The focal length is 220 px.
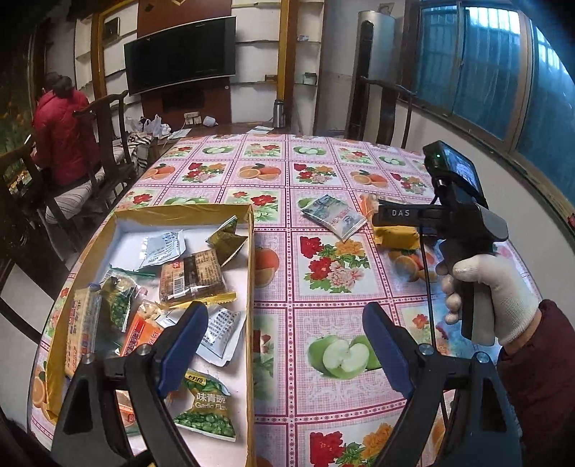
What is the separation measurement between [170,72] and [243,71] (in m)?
0.761

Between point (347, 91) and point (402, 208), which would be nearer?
point (402, 208)

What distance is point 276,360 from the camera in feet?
0.616

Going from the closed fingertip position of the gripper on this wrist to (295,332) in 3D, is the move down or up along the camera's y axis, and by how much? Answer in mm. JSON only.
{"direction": "down", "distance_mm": 54}

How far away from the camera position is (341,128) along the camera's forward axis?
6.718 ft

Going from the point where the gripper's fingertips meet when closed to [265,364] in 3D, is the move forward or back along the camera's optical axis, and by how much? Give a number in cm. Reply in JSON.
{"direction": "forward", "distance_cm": 5.4}

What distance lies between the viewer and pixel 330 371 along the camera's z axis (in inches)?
7.11

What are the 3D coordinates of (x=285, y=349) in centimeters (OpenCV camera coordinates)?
(0.0, 10.2, 19.6)

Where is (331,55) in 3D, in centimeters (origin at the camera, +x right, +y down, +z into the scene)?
(45.0, -181.0, 153.3)

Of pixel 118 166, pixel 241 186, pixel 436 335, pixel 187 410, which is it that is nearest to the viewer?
pixel 187 410

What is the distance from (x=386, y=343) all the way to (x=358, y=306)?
0.164 m

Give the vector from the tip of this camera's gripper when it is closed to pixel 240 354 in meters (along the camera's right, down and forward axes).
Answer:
(-0.041, 0.069, 0.055)

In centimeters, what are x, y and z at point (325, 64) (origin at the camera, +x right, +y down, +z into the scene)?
(38.9, -173.2, 160.5)

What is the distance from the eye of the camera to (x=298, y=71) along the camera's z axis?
168.7 cm

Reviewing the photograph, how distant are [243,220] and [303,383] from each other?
0.717 ft

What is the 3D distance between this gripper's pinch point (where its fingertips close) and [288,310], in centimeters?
10.3

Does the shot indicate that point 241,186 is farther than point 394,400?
Yes

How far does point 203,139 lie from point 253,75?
1.806m

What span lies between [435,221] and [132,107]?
2897 mm

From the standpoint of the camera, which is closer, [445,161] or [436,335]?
[445,161]

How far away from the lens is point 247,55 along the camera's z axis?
1.575 meters

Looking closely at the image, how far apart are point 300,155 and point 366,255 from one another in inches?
13.00

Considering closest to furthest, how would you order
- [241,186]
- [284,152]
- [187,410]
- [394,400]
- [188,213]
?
[187,410] → [394,400] → [188,213] → [241,186] → [284,152]

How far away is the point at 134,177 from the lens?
1223mm

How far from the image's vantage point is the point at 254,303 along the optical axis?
0.233m

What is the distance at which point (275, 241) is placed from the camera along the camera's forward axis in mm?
301

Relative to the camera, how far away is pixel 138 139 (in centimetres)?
141.9
